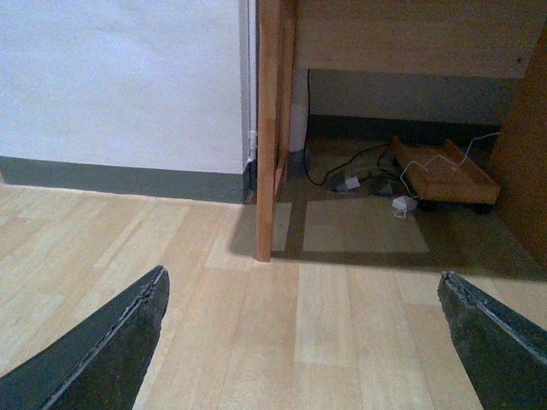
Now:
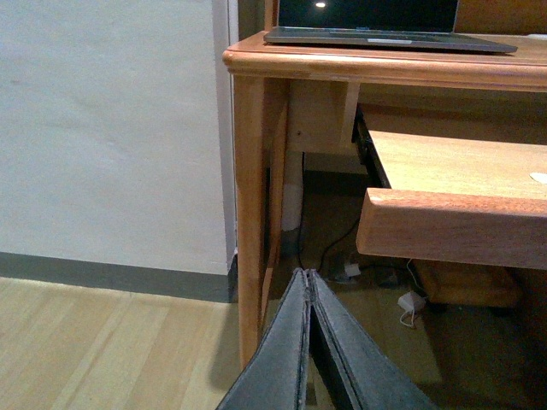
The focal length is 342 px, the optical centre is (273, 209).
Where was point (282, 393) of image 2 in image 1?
on the gripper
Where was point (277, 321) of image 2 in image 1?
on the gripper
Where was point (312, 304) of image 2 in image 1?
on the gripper
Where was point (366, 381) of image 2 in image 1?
on the gripper
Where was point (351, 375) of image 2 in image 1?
on the gripper
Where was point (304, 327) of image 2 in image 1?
on the gripper
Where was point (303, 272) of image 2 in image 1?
on the gripper
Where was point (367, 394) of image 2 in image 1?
on the gripper
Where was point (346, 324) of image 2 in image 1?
on the gripper
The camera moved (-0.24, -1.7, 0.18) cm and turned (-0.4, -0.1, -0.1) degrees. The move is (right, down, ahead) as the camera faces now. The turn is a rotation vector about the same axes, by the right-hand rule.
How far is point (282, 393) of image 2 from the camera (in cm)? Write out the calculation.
In image 1: it moves with the camera, so can't triangulate
Depth ≈ 5.8 cm
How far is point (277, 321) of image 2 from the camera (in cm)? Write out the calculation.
In image 1: it moves with the camera, so can't triangulate
Depth ≈ 7.5 cm
